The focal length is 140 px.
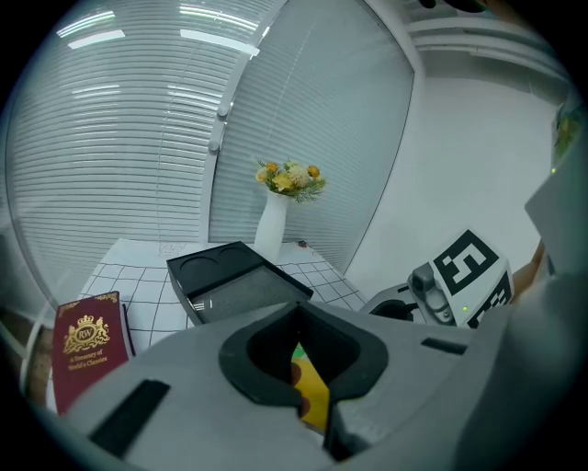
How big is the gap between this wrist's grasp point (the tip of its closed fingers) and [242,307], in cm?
16.8

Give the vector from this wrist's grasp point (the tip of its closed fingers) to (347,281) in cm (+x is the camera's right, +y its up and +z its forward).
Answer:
(19.2, -12.5, 38.6)

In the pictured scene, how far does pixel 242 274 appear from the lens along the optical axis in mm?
289

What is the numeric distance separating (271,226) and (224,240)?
0.241 m

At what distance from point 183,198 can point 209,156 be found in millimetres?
162

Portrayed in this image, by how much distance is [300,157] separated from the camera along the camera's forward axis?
0.526 meters

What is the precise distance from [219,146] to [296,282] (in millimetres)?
451

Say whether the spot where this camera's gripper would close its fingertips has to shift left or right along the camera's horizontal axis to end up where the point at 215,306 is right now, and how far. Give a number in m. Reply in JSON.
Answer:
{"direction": "left", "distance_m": 0.143}

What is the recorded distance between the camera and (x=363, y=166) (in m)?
0.719

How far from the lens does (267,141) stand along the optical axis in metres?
0.435

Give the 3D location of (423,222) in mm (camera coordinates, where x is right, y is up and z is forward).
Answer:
(841, 86, 722)

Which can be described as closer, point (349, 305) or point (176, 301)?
point (176, 301)

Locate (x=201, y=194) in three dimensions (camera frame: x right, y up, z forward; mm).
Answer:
(-305, 132, 393)

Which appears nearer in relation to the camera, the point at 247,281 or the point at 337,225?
the point at 247,281

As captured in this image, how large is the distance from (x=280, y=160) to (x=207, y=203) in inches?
12.21

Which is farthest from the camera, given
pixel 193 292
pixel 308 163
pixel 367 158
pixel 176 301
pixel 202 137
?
pixel 367 158

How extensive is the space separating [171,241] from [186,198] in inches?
6.73

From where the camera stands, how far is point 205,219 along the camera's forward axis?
434 millimetres

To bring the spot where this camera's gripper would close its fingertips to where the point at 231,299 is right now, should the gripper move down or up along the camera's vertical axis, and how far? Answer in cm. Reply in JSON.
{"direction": "down", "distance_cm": 6.4}

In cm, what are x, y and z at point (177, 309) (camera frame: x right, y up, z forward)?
(-24.3, -15.4, 21.6)

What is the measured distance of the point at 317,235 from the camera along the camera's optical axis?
79.0cm

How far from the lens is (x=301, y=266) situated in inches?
20.20

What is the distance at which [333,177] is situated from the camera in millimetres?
653

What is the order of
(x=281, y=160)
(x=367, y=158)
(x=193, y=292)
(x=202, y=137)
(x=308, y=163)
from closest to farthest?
(x=193, y=292), (x=202, y=137), (x=281, y=160), (x=308, y=163), (x=367, y=158)

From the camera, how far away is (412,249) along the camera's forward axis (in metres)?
0.774

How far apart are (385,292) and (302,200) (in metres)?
0.343

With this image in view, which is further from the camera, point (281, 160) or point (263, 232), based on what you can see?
point (281, 160)
